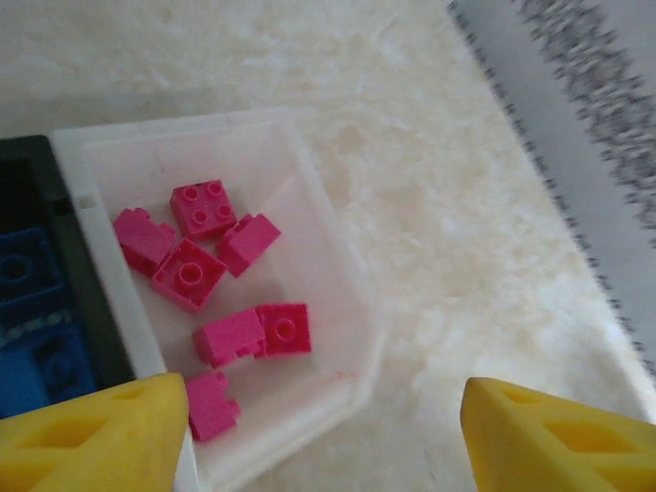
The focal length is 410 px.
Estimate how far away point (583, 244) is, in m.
0.531
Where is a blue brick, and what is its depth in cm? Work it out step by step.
Location: (33, 286)
Endpoints: (33, 229), (33, 318)
Size in the image = 318 - 229 = 89 px
True size ~ 4.1 cm
Distance = focal length * true size / size in the image = 410 * 4.1 / 89 = 18.9 cm
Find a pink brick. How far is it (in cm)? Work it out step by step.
Location: (233, 337)
Endpoints: (196, 351), (261, 327)
Size in the image = sqrt((261 - 196)**2 + (351 - 327)**2) = 69 px
True size ~ 4.0 cm
Distance = focal length * true size / size in the image = 410 * 4.0 / 69 = 23.8 cm
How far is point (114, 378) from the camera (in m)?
0.153
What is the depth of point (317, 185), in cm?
22.7
